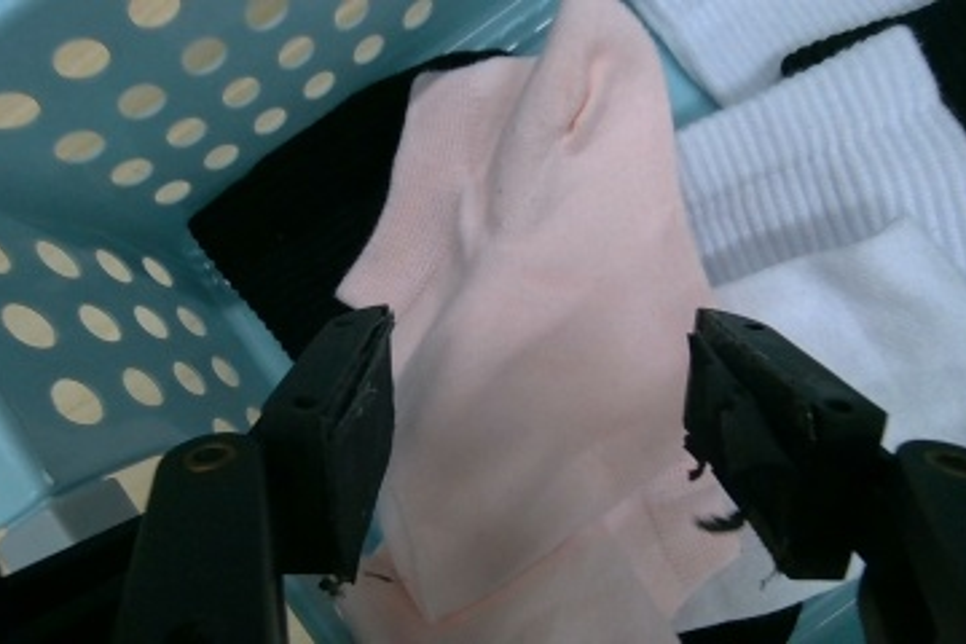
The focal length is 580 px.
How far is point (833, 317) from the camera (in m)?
0.131
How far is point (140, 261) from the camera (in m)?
0.139
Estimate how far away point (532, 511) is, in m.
0.121
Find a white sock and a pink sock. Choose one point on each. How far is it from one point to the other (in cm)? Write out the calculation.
White sock: at (731, 38), depth ≈ 15.6 cm
Pink sock: at (527, 261), depth ≈ 12.6 cm
Gap in the image plane ≈ 8.5 cm
Depth gap = 15.6 - 12.6 = 3.0 cm
Straight-line distance = sqrt(gap in the image plane^2 + depth gap^2) = sqrt(8.5^2 + 3.0^2) = 9.0 cm
